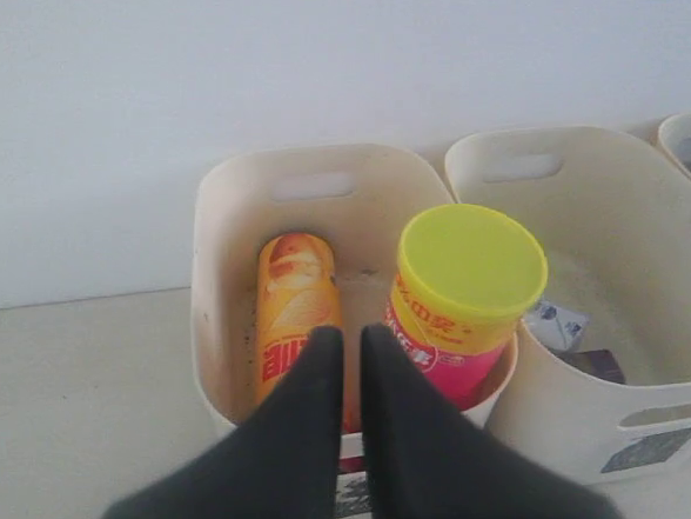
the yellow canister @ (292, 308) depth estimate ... 16.6 inches
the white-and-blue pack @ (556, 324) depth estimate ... 17.2 inches
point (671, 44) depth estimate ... 17.5 inches
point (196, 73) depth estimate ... 15.3 inches
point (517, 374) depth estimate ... 13.9 inches
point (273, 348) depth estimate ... 16.0 inches
